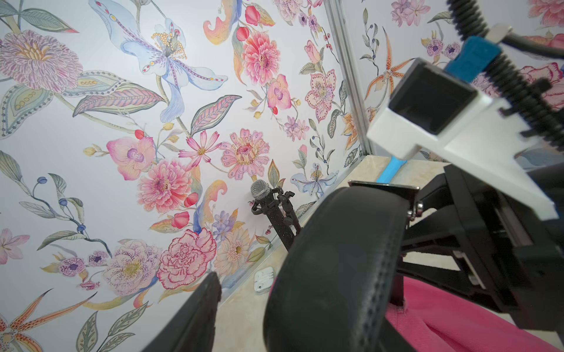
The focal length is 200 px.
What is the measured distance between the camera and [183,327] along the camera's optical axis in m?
0.06

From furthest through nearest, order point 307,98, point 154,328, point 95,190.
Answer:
point 307,98
point 154,328
point 95,190

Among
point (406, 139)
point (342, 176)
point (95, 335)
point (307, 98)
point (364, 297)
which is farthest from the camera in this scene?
point (342, 176)

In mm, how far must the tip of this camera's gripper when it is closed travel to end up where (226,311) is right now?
533

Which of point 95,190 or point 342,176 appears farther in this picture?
point 342,176

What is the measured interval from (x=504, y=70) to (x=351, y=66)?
72.7cm

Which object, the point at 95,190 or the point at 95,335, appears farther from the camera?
the point at 95,335

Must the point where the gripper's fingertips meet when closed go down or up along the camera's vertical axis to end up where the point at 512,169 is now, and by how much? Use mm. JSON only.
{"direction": "up", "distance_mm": 51}

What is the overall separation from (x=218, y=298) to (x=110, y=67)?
19.53 inches

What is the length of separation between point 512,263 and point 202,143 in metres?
0.52

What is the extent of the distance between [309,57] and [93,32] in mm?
544

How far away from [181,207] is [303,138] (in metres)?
0.42

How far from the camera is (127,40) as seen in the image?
1.317 ft

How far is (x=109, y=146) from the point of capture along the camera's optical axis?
1.333 feet

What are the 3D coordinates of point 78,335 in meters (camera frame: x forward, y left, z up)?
(0.419, 0.425, -0.325)

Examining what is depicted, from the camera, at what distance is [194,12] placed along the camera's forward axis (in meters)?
0.46

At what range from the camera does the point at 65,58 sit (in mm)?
358

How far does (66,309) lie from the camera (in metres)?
0.40

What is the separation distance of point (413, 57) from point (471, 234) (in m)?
0.65

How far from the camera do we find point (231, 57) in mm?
518

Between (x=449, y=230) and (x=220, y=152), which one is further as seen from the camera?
(x=220, y=152)

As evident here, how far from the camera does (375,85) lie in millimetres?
709

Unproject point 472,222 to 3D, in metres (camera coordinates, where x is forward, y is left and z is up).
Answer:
(0.112, -0.110, -0.027)

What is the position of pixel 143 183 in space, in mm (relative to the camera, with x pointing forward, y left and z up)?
(445, 305, -25)

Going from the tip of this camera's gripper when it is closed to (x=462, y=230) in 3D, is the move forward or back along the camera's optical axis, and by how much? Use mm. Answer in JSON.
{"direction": "forward", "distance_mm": 18}

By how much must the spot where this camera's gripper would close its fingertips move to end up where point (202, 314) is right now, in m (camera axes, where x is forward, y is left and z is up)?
(-0.019, 0.030, -0.001)

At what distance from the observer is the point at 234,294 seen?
548mm
